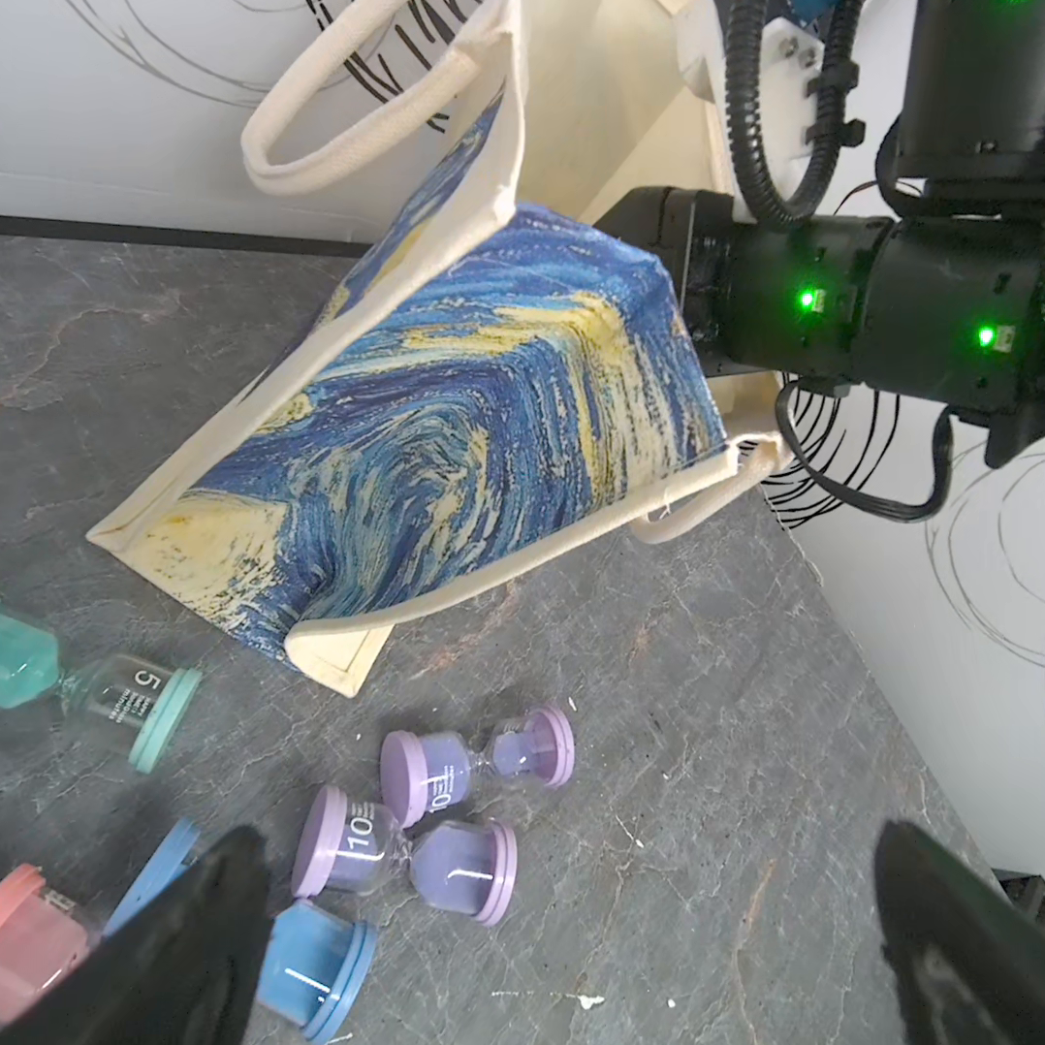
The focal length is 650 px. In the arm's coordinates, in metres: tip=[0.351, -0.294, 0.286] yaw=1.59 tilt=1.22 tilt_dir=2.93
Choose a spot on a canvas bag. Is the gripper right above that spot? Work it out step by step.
Canvas bag: pixel (489, 282)
Where the gripper would land: (223, 974)
Error right in the image ≈ -0.013 m (as if seen from straight overhead; perspective puts the point's pixel right of the landing spot)
Error up in the image ≈ 0.148 m
Image right, in the arm's axes = (cos(yaw), sin(yaw)) = (cos(1.59), sin(1.59)) = (-0.019, 1.000)
Image up, in the arm's axes = (-sin(yaw), cos(yaw)) = (-1.000, -0.019)
Move = error right · image right + error up · image up = -0.013 · (-0.019, 1.000) + 0.148 · (-1.000, -0.019) = (-0.148, -0.016) m
New position = tip + move = (0.351, -0.294) + (-0.148, -0.016) = (0.203, -0.310) m
Distance to move = √((-0.148)² + (-0.016)²) = 0.149 m
Lined up (within 0.02 m)? 0.149 ≥ 0.02, so no
